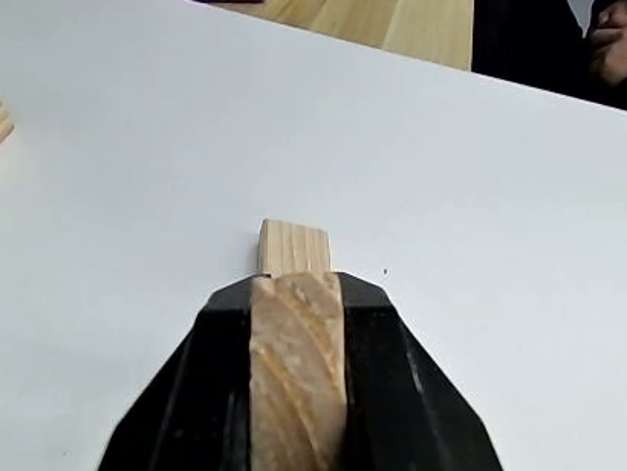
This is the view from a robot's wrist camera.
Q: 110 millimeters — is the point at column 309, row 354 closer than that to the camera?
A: yes
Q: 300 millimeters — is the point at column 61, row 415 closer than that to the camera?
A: yes
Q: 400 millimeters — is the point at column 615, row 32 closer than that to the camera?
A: no
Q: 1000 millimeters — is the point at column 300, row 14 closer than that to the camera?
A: yes
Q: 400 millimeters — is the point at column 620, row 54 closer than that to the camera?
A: no
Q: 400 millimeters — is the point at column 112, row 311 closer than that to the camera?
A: yes
